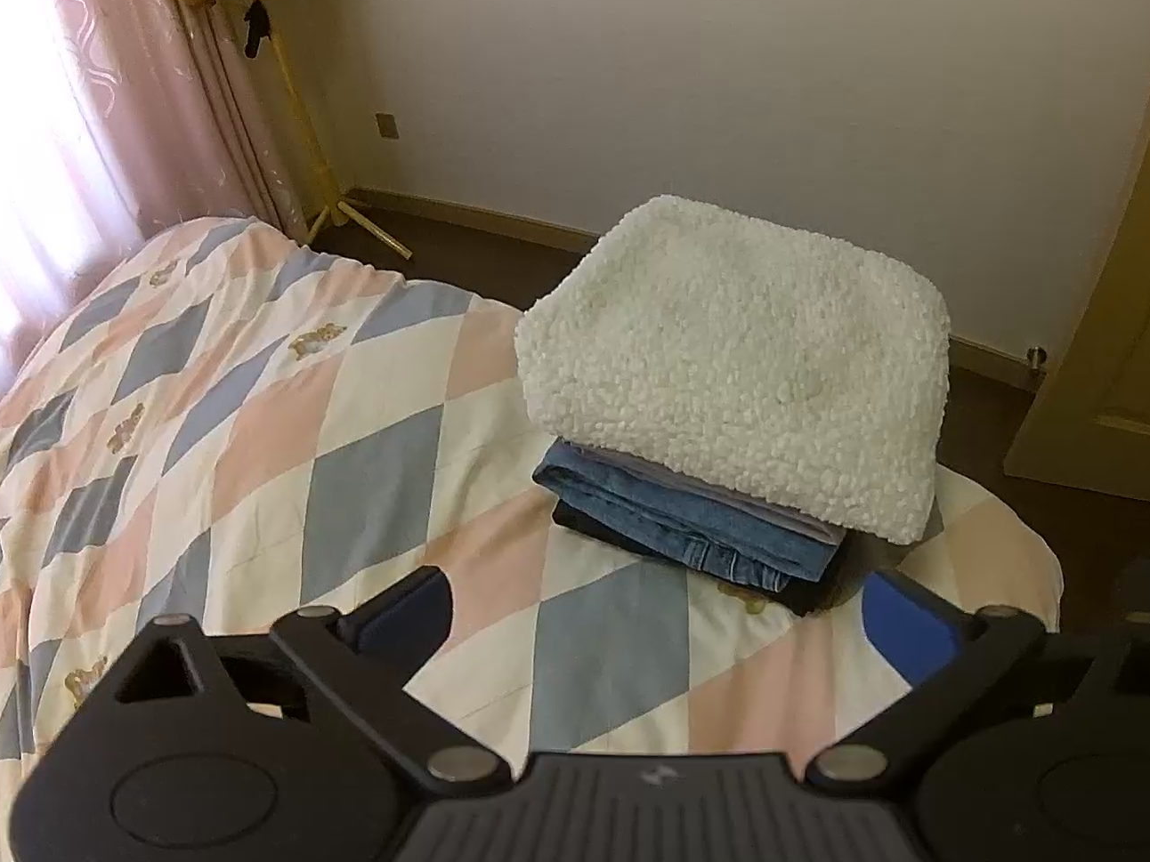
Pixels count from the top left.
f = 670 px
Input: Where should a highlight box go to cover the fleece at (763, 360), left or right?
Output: right
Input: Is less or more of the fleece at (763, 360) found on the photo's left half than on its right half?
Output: less
